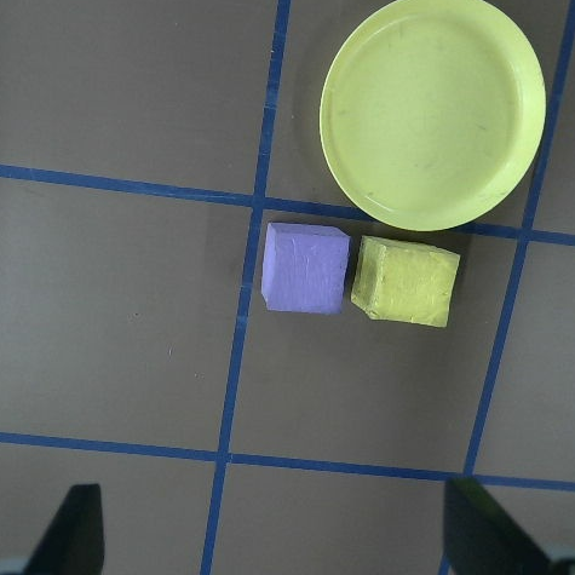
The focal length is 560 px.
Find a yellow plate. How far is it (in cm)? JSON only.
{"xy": [432, 99], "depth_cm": 46.0}
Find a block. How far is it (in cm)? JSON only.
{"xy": [406, 279], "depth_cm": 43.6}
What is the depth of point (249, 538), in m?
0.55
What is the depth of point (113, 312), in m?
0.49
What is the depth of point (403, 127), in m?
0.46
